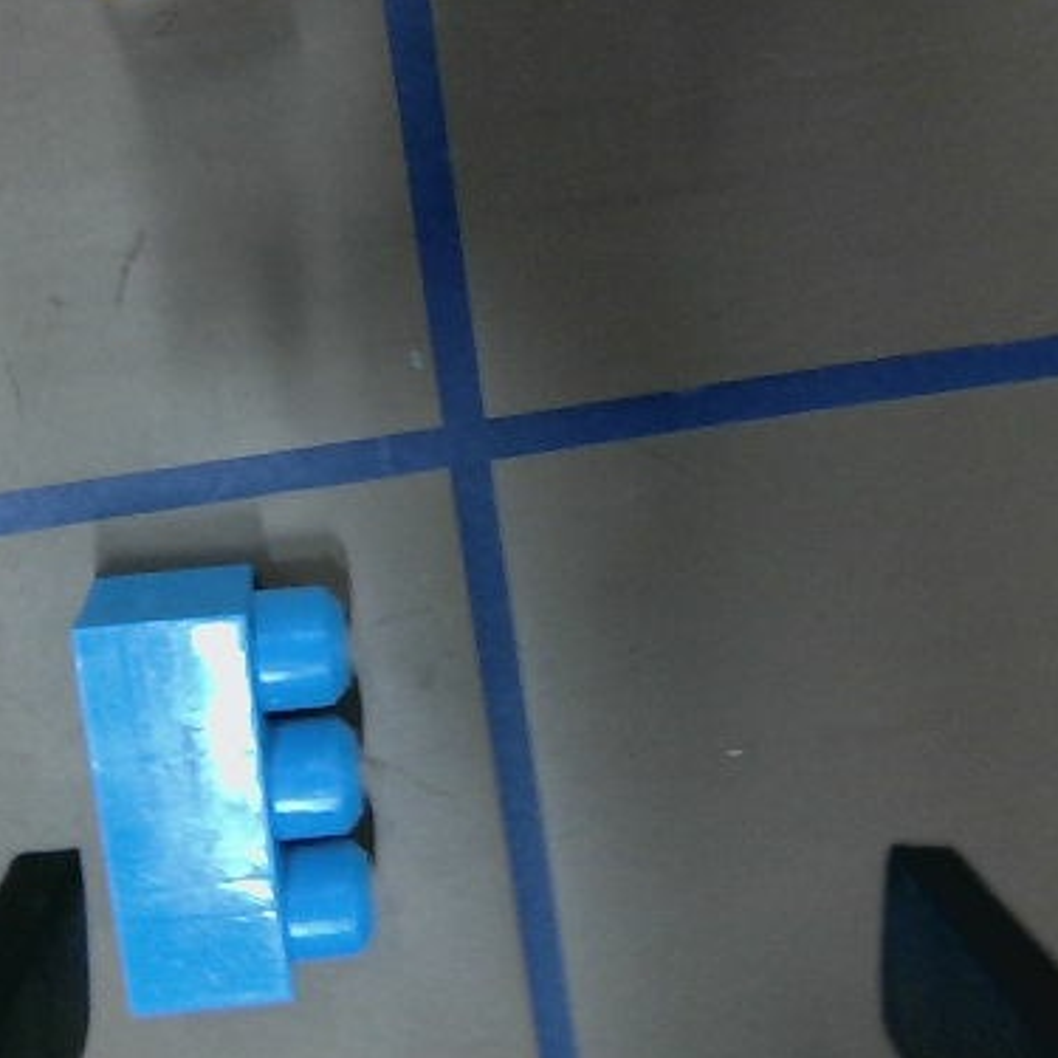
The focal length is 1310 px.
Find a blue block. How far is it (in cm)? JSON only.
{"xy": [227, 788], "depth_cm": 27.7}
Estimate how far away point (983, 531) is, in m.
0.303
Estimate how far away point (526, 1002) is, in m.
0.326
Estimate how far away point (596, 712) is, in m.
0.309
